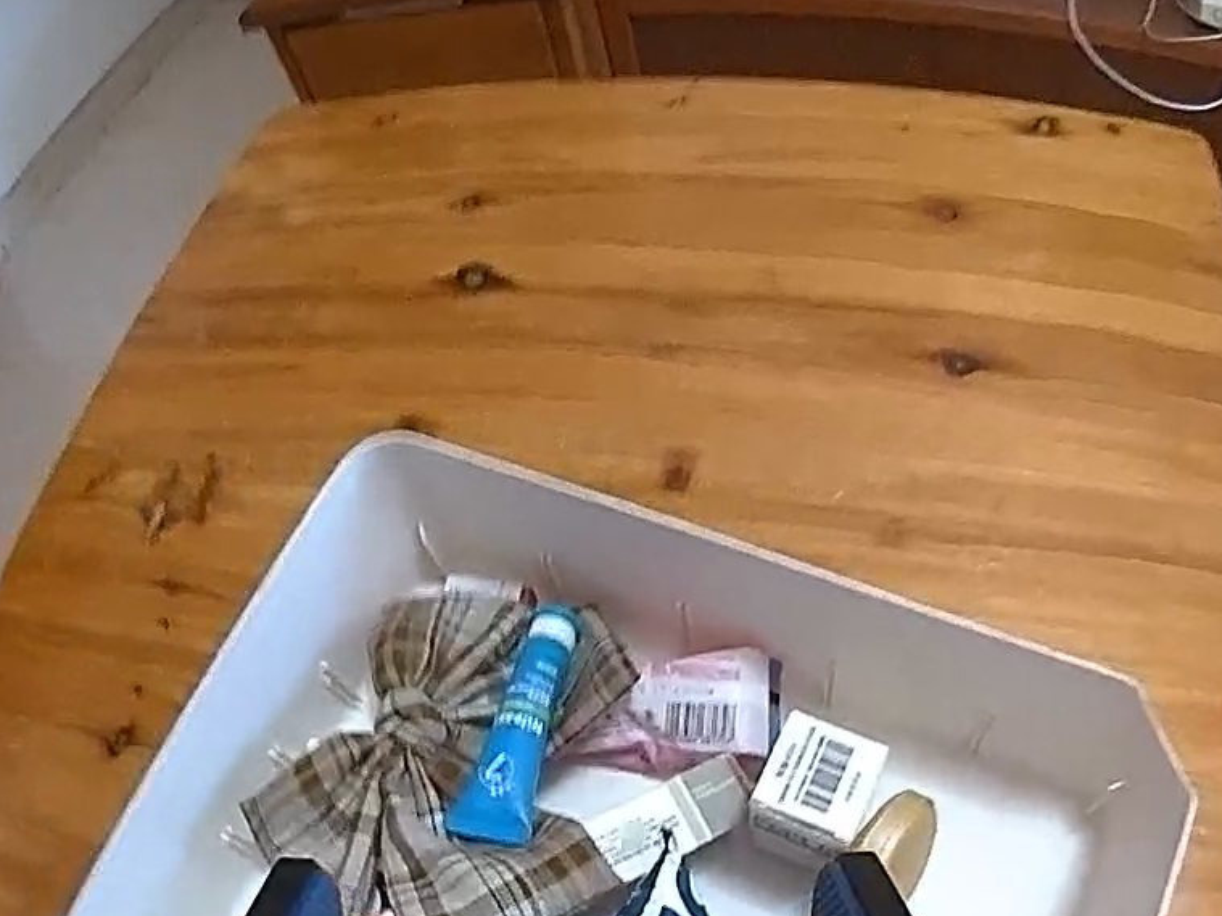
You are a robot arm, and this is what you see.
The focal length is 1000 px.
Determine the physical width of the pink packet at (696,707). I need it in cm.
about 4.0 cm
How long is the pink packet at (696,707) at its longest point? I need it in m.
about 0.071 m
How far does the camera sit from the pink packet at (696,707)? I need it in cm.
about 35.3 cm
